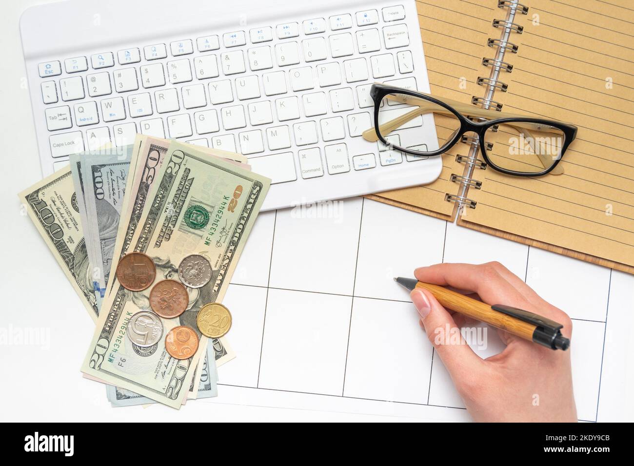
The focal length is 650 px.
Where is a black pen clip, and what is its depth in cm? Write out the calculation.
Pixel: (541, 328)
Edges: (494, 304), (569, 345)
Size in pixels = √((569 − 494)² + (345 − 304)²) = 85 px
Physical size ≈ 5.0 cm
Distance = focal length × physical size / size in pixels = 650 × 5.0 / 85 = 38.2 cm
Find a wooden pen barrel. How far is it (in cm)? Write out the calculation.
Pixel: (481, 310)
Edges: (417, 284), (531, 333)
Size in pixels = √((531 − 417)² + (333 − 284)²) = 124 px
Physical size ≈ 7.7 cm
Distance = focal length × physical size / size in pixels = 650 × 7.7 / 124 = 40.4 cm
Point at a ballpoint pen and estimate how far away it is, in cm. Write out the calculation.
Pixel: (497, 315)
Edges: (394, 278), (569, 341)
Size in pixels = √((569 − 394)² + (341 − 278)²) = 186 px
Physical size ≈ 11.3 cm
Distance = focal length × physical size / size in pixels = 650 × 11.3 / 186 = 39.5 cm
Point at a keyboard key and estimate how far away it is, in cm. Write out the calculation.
Pixel: (275, 166)
Edges: (248, 162), (294, 170)
Size in pixels = √((294 − 248)² + (170 − 162)²) = 47 px
Physical size ≈ 3.1 cm
Distance = focal length × physical size / size in pixels = 650 × 3.1 / 47 = 42.9 cm
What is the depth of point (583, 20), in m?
0.441
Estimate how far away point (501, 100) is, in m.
0.444
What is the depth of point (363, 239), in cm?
45.0
